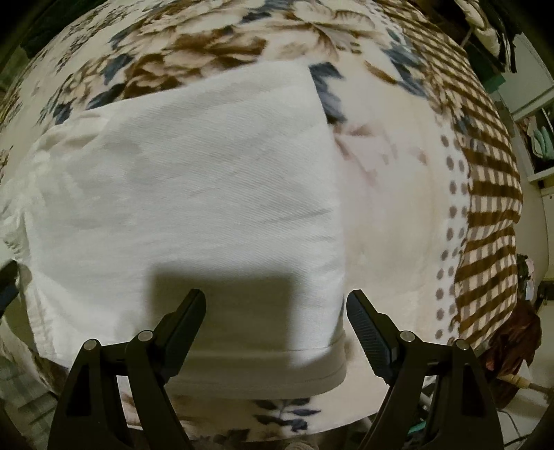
The distance between the lens and the pants at (193, 193) is 12cm.
Looking through the camera, the point at (373, 115) is about 14cm away.
Straight-line distance, the blanket at (398, 193) to the pants at (193, 193): 14cm.
The photo places the blanket at (398, 193) at a depth of 14cm.
The camera is separated from the point at (215, 88) by 11cm.
Along the camera's viewing axis, the point at (223, 93) is 11cm out.
The direct distance between the point at (373, 115) and the point at (334, 329) works out to 16cm.
From the point at (323, 329) to the point at (196, 231) it is 10cm.
